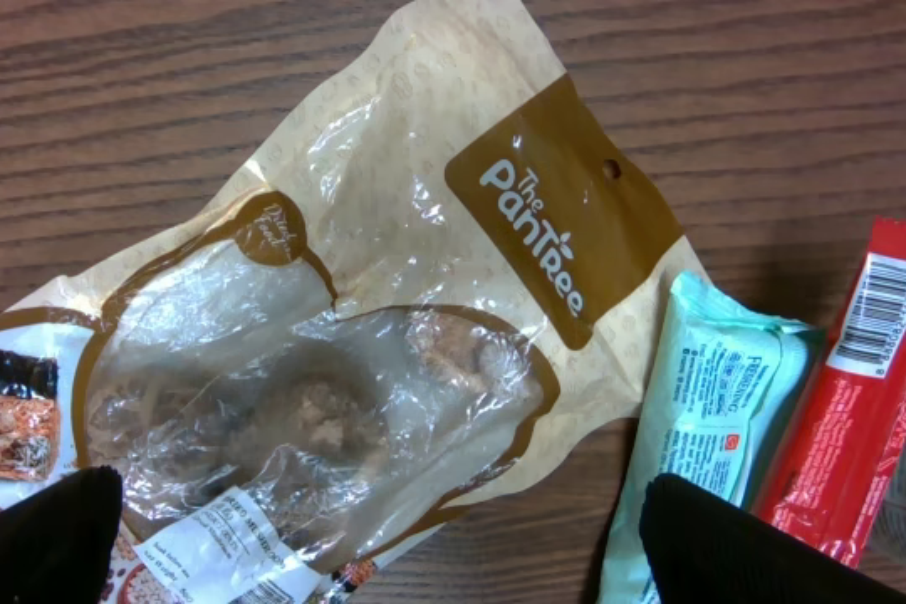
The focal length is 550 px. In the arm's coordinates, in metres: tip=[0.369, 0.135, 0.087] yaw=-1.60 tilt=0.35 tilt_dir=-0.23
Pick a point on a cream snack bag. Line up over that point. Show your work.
Cream snack bag: pixel (334, 363)
Where the gripper would land: (368, 394)
Error right in the image ≈ -0.010 m
Error up in the image ≈ 0.010 m
Image right, in the arm's axes = (cos(yaw), sin(yaw)) = (cos(-1.60), sin(-1.60)) = (-0.029, -1.000)
Image up, in the arm's axes = (-sin(yaw), cos(yaw)) = (1.000, -0.029)
Move = error right × image right + error up × image up = -0.010 × (-0.029, -1.000) + 0.010 × (1.000, -0.029) = (0.010, 0.010) m
Target = tip + move = (0.369, 0.135) + (0.010, 0.010) = (0.379, 0.145) m
Distance to move = √(0.010² + 0.010²) = 0.014 m
Lined up before the move (within 0.02 m)? 0.014 < 0.02, so yes
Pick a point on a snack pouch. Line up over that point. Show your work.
Snack pouch: pixel (730, 371)
Where the gripper would land: (368, 394)
Error right in the image ≈ 0.110 m
Error up in the image ≈ 0.007 m
Image right, in the arm's axes = (cos(yaw), sin(yaw)) = (cos(-1.60), sin(-1.60)) = (-0.029, -1.000)
Image up, in the arm's axes = (-sin(yaw), cos(yaw)) = (1.000, -0.029)
Move = error right × image right + error up × image up = 0.110 × (-0.029, -1.000) + 0.007 × (1.000, -0.029) = (0.004, -0.110) m
Target = tip + move = (0.369, 0.135) + (0.004, -0.110) = (0.373, 0.025) m
Distance to move = √(0.004² + (-0.110)²) = 0.110 m
Lined up before the move (within 0.02 m)? 0.110 ≥ 0.02, so no
